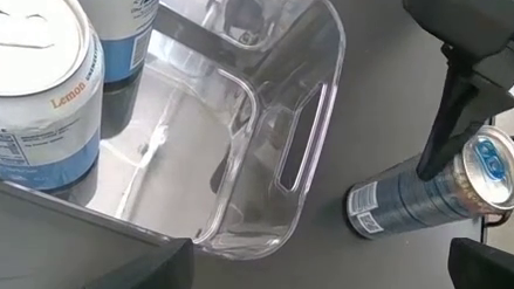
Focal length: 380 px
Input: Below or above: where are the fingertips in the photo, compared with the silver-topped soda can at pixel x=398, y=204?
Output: below
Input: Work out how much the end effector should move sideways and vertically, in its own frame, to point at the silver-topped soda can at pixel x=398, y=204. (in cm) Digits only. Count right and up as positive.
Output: (6.7, -5.1)
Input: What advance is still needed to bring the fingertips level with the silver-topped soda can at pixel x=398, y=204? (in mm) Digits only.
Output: 165
